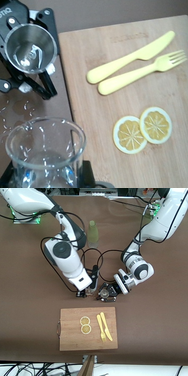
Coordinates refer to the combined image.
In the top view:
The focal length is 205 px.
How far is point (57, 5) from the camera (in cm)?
34.7
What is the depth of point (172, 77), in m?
0.341
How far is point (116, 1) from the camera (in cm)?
36.1
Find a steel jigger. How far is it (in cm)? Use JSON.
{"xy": [28, 48], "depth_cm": 20.4}
